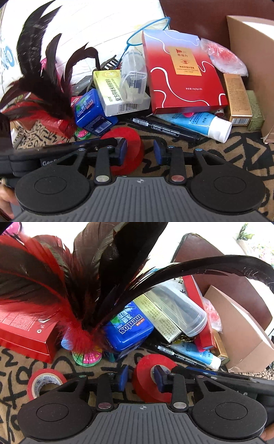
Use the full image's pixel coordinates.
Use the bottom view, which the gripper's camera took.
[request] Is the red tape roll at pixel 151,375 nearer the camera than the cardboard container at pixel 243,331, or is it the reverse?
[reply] the red tape roll
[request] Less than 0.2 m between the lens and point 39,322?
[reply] yes
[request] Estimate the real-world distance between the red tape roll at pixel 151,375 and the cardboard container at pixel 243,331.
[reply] approximately 243 mm
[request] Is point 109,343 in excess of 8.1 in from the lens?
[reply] no
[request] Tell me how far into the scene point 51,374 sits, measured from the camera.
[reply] approximately 100 mm
